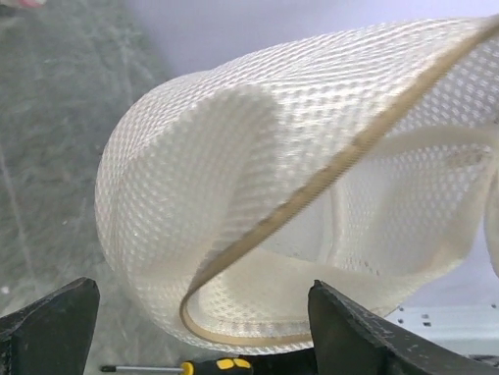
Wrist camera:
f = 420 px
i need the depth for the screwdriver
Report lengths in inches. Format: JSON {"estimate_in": 18.7}
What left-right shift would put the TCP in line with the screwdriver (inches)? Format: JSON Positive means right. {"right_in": 0.6}
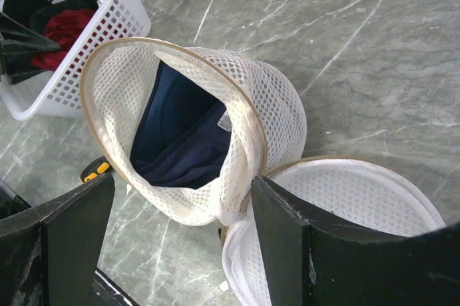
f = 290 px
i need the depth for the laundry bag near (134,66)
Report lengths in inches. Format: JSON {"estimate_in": 11.3}
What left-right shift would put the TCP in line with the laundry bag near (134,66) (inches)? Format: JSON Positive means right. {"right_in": -2.1}
